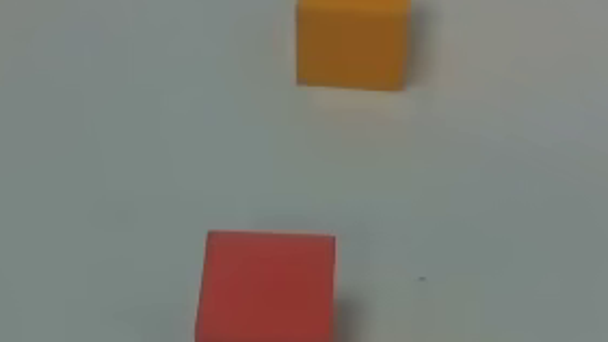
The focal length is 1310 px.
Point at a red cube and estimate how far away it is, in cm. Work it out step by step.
Pixel: (267, 319)
Edge pixels: (198, 318), (334, 322)
Span in the image = sqrt((334 - 198)**2 + (322 - 318)**2) = 136 px
True span ~ 4.0 cm
Depth = focal length * true span / span in the image = 1310 * 4.0 / 136 = 38.5 cm
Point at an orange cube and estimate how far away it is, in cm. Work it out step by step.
Pixel: (355, 9)
Edge pixels: (297, 8), (409, 14)
Span in the image = sqrt((409 - 297)**2 + (14 - 8)**2) = 112 px
True span ~ 4.0 cm
Depth = focal length * true span / span in the image = 1310 * 4.0 / 112 = 46.8 cm
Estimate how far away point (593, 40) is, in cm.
51.5
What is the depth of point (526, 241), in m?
0.454
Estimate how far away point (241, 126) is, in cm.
49.0
